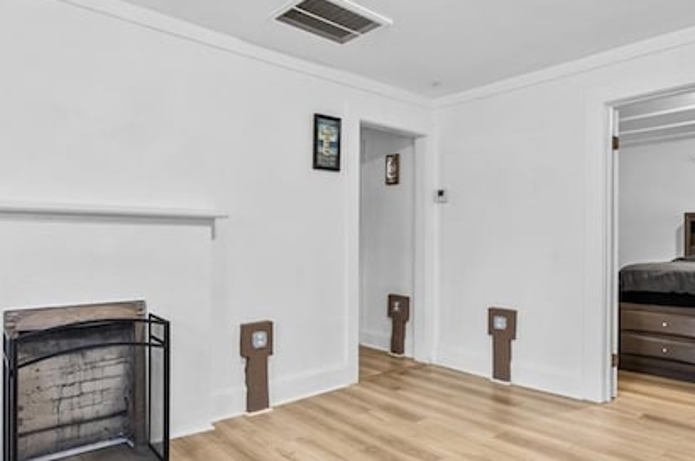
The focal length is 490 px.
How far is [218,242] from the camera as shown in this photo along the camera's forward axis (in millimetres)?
2968

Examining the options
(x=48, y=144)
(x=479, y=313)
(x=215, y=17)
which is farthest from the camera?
(x=479, y=313)

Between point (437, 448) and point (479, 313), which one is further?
point (479, 313)

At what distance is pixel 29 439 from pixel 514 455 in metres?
2.38

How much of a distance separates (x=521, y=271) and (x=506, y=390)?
0.90 metres

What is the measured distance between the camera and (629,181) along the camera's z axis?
7.21 m

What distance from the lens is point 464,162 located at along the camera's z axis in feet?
13.8

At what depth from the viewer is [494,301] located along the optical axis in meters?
3.98

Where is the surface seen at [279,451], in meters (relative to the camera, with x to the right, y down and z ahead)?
(-0.35, 1.15, 2.49)

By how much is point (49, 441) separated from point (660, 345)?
4.34 meters

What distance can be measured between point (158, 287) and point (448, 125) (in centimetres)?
285

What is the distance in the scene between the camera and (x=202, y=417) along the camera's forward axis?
2.72m

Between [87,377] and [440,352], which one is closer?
[87,377]

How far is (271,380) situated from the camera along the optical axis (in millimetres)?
3189

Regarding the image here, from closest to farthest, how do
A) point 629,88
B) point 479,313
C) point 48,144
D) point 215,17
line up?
point 48,144, point 215,17, point 629,88, point 479,313

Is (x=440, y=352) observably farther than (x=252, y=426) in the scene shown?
Yes

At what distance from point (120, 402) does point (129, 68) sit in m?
1.79

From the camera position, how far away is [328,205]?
140 inches

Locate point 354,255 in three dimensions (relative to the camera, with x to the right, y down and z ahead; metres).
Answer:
(0.04, 0.20, 3.70)

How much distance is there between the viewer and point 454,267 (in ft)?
14.0

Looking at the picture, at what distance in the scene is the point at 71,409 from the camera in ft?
7.74

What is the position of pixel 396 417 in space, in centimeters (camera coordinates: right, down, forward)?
(30, 116, 301)

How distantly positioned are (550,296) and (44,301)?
127 inches
